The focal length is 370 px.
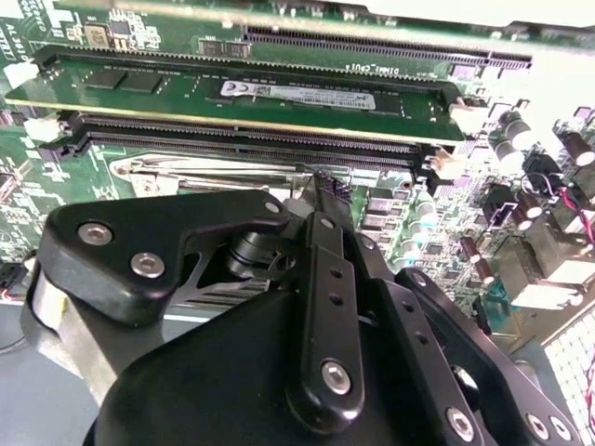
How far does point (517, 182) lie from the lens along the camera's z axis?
155 mm

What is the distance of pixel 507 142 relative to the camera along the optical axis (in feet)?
0.459

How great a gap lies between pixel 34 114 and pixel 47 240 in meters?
0.081

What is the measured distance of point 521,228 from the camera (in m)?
0.159

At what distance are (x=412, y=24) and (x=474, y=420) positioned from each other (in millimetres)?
67

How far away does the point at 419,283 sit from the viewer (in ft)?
0.378

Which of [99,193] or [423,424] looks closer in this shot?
[423,424]

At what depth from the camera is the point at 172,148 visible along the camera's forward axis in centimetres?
15.0

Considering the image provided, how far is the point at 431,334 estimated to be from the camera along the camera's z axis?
0.085 metres

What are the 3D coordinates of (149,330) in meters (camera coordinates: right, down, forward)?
(-0.028, 0.021, 0.071)

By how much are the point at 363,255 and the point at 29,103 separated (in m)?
0.107

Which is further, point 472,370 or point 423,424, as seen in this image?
point 472,370

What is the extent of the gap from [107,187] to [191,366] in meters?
0.138

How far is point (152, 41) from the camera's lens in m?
0.122

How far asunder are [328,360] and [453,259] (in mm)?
153

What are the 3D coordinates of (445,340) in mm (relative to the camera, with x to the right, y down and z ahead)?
(42, 33, 102)

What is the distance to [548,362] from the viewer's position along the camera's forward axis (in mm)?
181

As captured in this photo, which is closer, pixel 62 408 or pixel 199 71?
pixel 199 71

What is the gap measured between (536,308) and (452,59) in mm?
145

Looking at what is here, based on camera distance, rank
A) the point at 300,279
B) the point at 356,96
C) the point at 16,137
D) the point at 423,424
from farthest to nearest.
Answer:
the point at 16,137 > the point at 356,96 > the point at 300,279 > the point at 423,424

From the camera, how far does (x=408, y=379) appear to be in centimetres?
7.1

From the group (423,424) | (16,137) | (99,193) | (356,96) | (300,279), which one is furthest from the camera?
(99,193)

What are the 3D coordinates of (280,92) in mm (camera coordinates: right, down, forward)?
(-5, -40, 115)
